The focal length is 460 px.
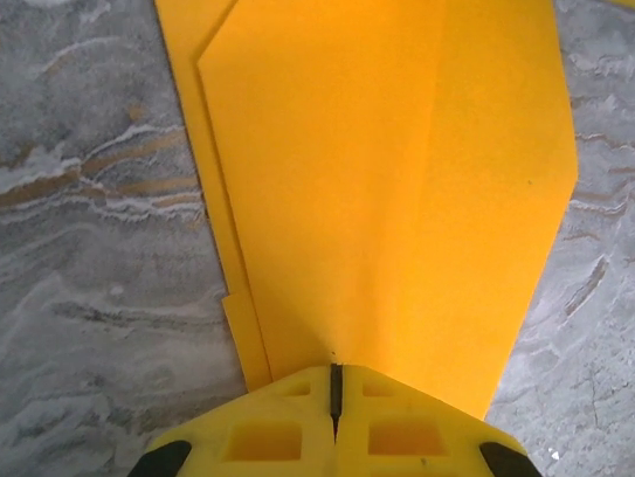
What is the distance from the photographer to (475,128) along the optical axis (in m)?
0.108

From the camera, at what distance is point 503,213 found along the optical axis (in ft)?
0.382

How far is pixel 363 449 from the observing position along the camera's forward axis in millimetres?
62

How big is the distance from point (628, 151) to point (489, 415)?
0.094 meters

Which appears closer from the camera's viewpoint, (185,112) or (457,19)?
(185,112)

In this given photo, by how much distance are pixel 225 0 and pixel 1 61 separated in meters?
0.035

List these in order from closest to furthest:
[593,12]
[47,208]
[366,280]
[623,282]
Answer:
1. [47,208]
2. [366,280]
3. [593,12]
4. [623,282]

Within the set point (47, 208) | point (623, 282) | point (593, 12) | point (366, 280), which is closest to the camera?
point (47, 208)

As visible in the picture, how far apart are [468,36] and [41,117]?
0.089m

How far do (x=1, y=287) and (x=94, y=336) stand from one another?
1.5cm

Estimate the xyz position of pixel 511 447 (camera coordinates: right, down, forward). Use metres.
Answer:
(0.026, 0.028, 0.062)

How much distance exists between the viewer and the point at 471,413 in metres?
0.119

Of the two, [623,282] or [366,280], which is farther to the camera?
[623,282]

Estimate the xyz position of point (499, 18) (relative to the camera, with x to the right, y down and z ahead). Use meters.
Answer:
(0.044, -0.054, 0.108)

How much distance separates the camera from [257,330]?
0.087 metres

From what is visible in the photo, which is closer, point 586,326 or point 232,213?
point 232,213

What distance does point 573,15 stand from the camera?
0.122 meters

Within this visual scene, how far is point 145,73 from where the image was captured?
7.2 centimetres

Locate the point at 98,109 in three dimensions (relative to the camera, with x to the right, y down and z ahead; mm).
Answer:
(-33, -20, 70)

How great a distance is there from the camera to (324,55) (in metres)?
0.086

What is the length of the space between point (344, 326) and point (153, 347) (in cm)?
3.7

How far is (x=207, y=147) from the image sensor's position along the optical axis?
0.256 feet

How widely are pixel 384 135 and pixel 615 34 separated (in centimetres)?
9.3
